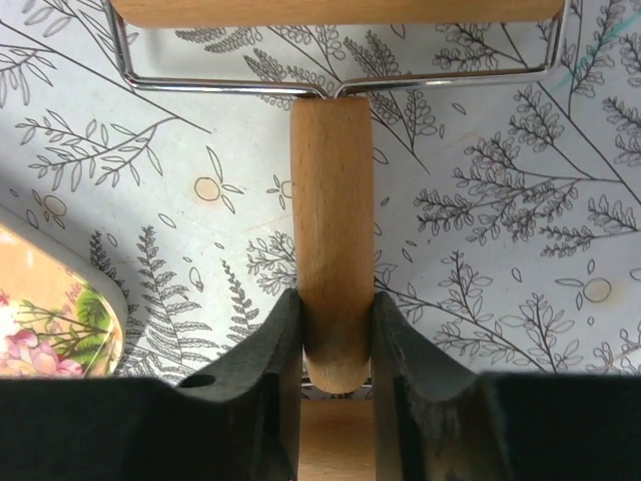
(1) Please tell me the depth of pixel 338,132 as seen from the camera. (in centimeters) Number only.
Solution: 11.2
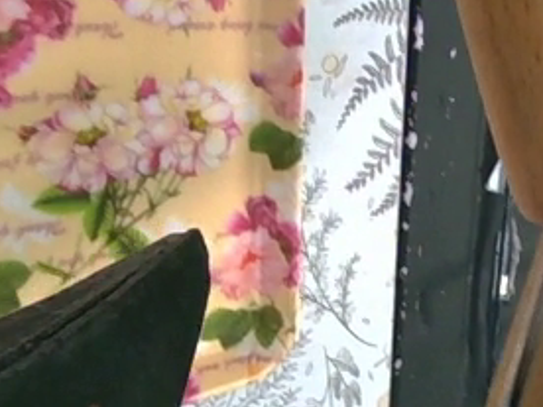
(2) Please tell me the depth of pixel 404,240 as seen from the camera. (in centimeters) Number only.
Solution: 39.5
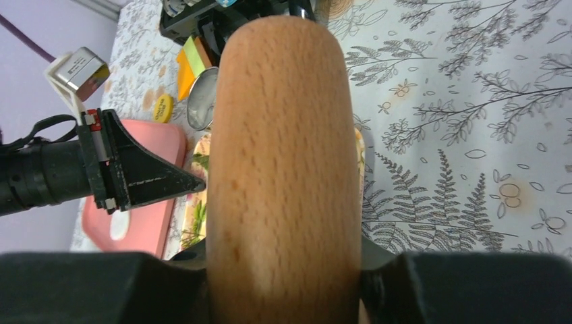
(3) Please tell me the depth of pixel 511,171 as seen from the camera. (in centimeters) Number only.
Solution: 16.2
